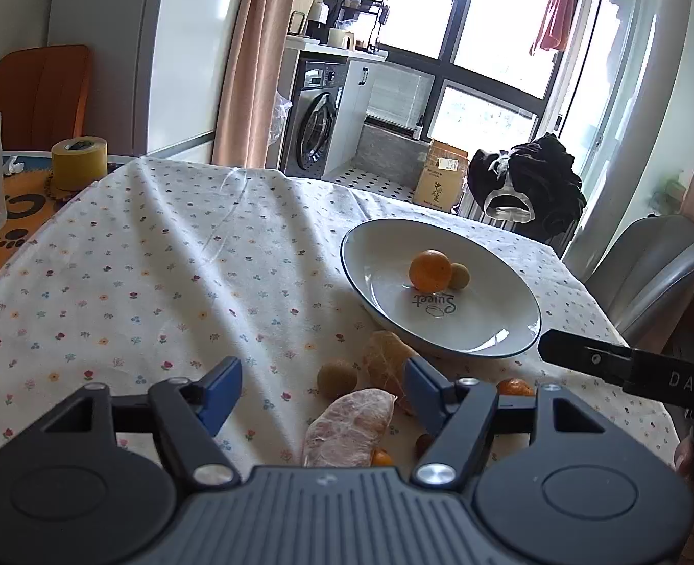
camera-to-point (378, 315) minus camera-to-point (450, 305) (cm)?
-8.4 centimeters

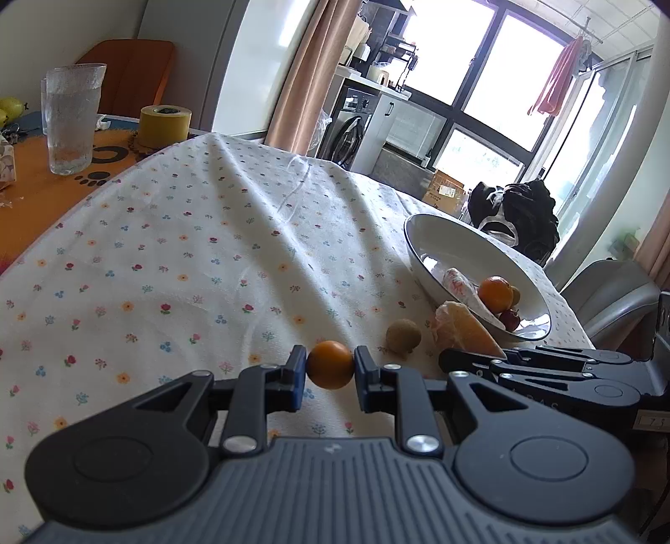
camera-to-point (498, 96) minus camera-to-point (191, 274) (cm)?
186.8 centimeters

